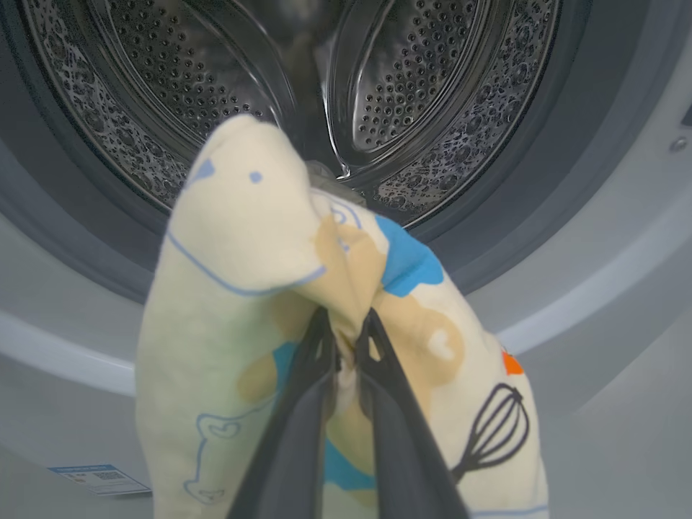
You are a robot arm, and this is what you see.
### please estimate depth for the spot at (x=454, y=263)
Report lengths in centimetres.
Around 23.7cm.

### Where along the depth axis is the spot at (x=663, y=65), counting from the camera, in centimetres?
Around 15.4cm.

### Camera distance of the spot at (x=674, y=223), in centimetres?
Around 20.8cm.

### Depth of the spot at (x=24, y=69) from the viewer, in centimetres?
Around 14.7cm.

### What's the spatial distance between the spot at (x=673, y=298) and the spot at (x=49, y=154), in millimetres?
Around 380mm.

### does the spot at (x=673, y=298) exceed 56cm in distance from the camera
No.

